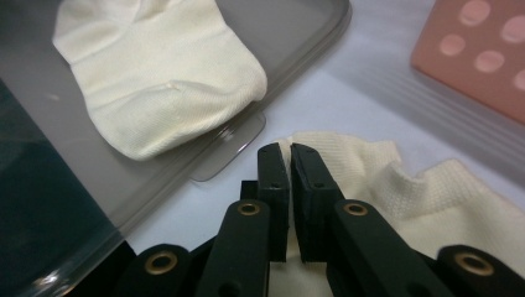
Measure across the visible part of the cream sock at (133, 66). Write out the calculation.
Real size: about 8.1 cm
Endpoints: (82, 92), (224, 22)
Size in pixels = sqrt((224 - 82)^2 + (92 - 22)^2) = 158 px
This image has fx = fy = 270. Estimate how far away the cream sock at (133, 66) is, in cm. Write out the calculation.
Depth = focal length * real size / size in pixels = 270 * 8.1 / 158 = 13.8 cm
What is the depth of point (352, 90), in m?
0.133
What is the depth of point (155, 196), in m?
0.114
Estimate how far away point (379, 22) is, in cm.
15.3
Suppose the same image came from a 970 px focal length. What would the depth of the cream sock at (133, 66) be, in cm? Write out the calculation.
Depth = focal length * real size / size in pixels = 970 * 8.1 / 158 = 49.7 cm
